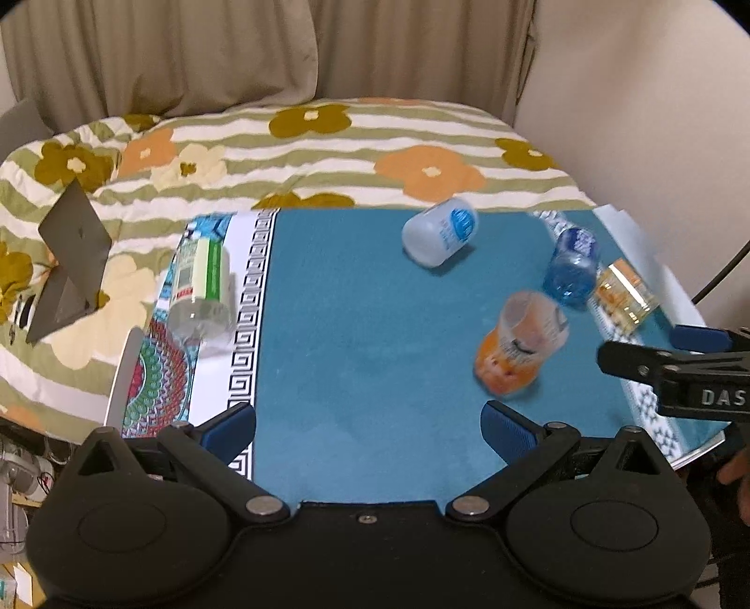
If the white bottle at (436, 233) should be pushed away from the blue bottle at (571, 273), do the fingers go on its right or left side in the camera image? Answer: Right
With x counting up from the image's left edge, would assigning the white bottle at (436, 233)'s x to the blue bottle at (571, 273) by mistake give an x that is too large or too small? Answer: Too small
